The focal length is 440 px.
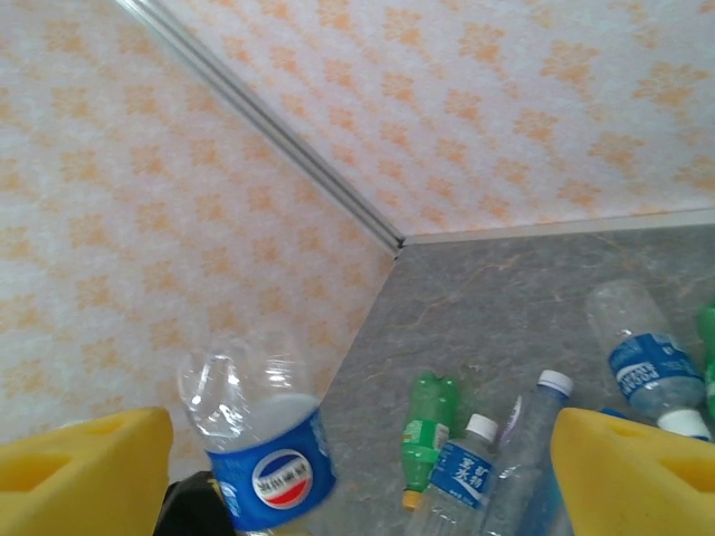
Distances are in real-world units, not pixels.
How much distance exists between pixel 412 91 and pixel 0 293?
0.62m

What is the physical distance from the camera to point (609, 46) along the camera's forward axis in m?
0.41

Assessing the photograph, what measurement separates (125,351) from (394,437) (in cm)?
42.9

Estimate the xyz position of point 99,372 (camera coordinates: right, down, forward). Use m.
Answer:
(-0.393, 0.162, 0.650)

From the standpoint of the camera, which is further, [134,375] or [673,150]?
[134,375]

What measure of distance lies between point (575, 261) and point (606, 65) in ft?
0.80

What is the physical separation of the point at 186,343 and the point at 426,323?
0.40m

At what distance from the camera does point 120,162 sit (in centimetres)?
66.8

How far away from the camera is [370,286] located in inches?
36.95

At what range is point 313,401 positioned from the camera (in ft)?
0.71

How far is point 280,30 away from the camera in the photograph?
0.61 metres

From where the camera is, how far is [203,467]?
0.73 m

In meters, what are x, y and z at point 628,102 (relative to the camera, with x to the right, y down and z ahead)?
(0.277, -0.169, 0.449)

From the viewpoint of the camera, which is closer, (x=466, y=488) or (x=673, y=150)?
(x=466, y=488)

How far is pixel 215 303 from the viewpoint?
750 millimetres

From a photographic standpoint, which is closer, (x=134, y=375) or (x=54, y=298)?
(x=54, y=298)

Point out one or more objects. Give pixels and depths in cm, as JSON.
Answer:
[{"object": "held bottle", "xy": [263, 447], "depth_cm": 19.9}]

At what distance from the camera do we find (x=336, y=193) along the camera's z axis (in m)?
0.87
